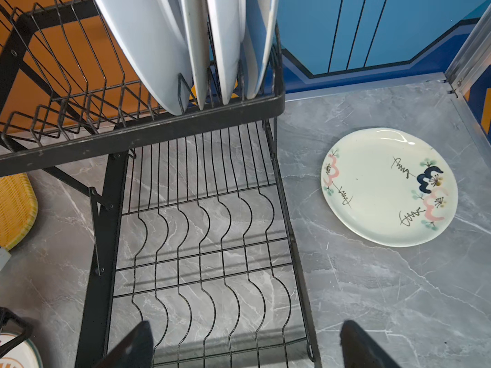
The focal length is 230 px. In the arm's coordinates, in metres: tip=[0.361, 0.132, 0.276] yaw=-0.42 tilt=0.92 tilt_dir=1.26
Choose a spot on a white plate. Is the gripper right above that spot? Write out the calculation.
White plate: at (397, 211)
Going straight down, the gripper lands at: (272, 323)
Offset right in the image ≈ 0.203 m
Offset up in the image ≈ 0.144 m
Image right, in the arm's axes = (cos(yaw), sin(yaw)) = (cos(-0.42), sin(-0.42)) = (0.913, -0.408)
Image up, in the arm's axes = (-sin(yaw), cos(yaw)) = (0.408, 0.913)
Move = offset right · image right + offset up · image up = 0.203 · (0.913, -0.408) + 0.144 · (0.408, 0.913) = (0.244, 0.049) m
Target = tip + move = (0.361, 0.132) + (0.244, 0.049) = (0.605, 0.181) m
Length of the move = √(0.244² + 0.049²) = 0.249 m
Lined up (within 0.02 m)? 0.249 ≥ 0.02, so no
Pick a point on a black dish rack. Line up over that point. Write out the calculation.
Black dish rack: at (195, 263)
Going straight down, the gripper lands at: (272, 323)
Offset right in the image ≈ -0.120 m
Offset up in the image ≈ 0.082 m
Image right, in the arm's axes = (cos(yaw), sin(yaw)) = (cos(-0.42), sin(-0.42)) = (0.913, -0.408)
Image up, in the arm's axes = (-sin(yaw), cos(yaw)) = (0.408, 0.913)
Move = offset right · image right + offset up · image up = -0.120 · (0.913, -0.408) + 0.082 · (0.408, 0.913) = (-0.076, 0.124) m
Target = tip + move = (0.361, 0.132) + (-0.076, 0.124) = (0.285, 0.256) m
Length of the move = √((-0.076)² + 0.124²) = 0.145 m
Lined up before the move (within 0.02 m)? 0.145 ≥ 0.02, so no
